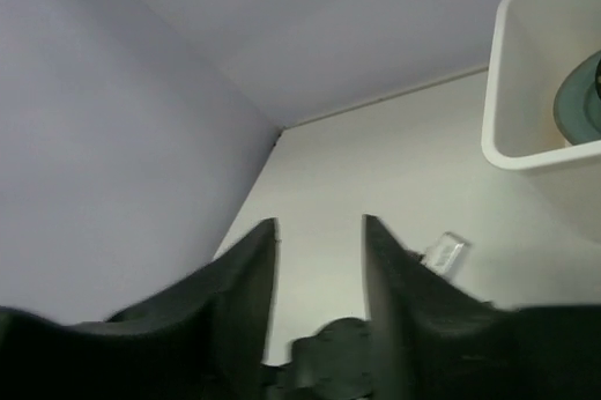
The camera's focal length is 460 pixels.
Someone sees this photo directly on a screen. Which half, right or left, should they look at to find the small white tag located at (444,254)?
right
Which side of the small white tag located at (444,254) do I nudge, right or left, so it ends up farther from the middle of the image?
left
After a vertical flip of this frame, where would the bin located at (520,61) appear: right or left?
right
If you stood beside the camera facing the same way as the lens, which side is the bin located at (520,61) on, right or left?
right
